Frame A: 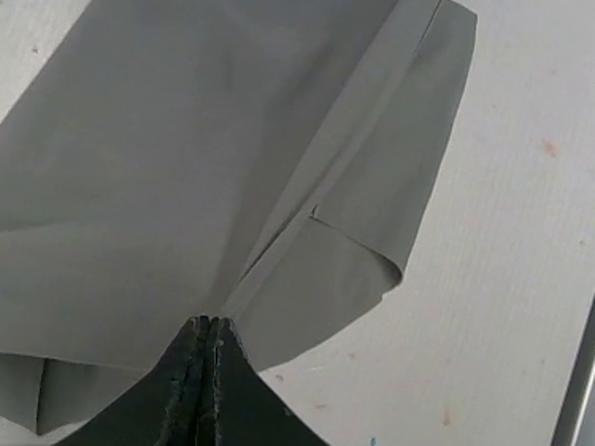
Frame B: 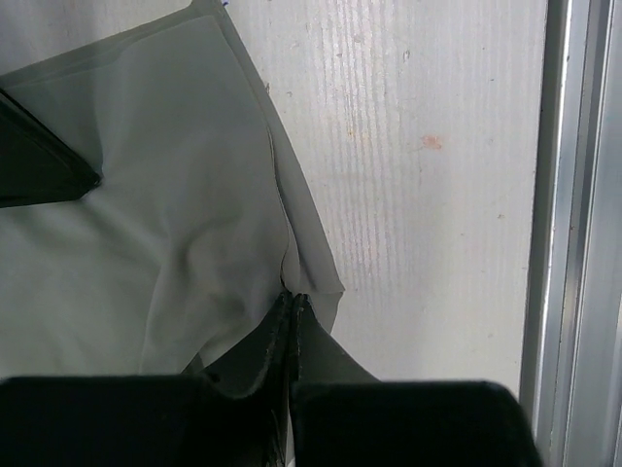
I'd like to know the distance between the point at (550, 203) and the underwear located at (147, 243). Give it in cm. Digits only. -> 17.4
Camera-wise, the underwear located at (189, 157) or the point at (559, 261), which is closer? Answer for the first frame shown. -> underwear located at (189, 157)
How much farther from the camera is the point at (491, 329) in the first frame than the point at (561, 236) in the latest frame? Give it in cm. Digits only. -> 10.7
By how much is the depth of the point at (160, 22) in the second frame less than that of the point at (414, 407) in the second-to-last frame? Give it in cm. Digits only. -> 12.6
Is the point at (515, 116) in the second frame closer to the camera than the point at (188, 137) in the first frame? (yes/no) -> yes
